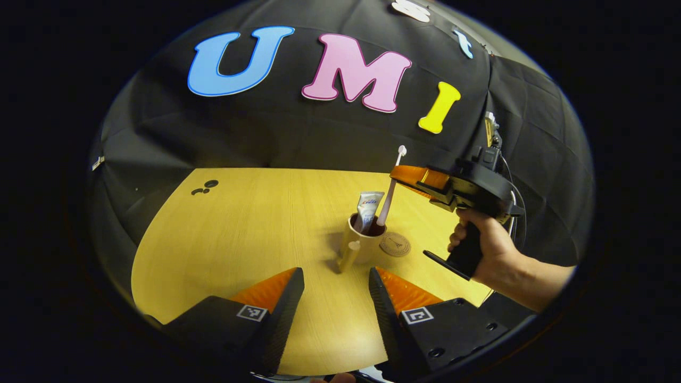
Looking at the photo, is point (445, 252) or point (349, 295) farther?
point (445, 252)

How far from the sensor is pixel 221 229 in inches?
12.94

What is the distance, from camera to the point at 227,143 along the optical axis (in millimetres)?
498

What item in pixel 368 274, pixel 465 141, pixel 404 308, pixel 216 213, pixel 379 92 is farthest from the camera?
pixel 465 141

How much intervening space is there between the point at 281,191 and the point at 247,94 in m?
0.384

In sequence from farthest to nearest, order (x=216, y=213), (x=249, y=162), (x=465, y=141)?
1. (x=465, y=141)
2. (x=249, y=162)
3. (x=216, y=213)

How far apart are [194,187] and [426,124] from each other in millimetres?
965

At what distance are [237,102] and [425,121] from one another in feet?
2.430

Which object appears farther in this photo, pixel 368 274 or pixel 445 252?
pixel 445 252

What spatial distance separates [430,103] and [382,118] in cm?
24.8

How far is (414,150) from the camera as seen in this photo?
2.388ft

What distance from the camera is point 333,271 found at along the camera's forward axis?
0.309 metres

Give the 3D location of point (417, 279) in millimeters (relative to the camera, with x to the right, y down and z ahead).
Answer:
(175, 211, 308)

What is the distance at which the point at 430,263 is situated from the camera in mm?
353

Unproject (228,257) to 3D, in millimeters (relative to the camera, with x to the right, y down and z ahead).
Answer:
(-225, 143, 273)

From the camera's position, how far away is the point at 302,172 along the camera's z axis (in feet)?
2.161

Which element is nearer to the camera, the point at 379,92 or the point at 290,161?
the point at 379,92

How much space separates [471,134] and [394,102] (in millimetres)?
595

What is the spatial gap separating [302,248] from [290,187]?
0.271 meters

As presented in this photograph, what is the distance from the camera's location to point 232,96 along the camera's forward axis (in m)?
0.368

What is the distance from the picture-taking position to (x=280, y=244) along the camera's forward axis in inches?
13.40

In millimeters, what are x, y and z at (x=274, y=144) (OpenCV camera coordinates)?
(-236, -213, 569)

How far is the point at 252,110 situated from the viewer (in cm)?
43.9
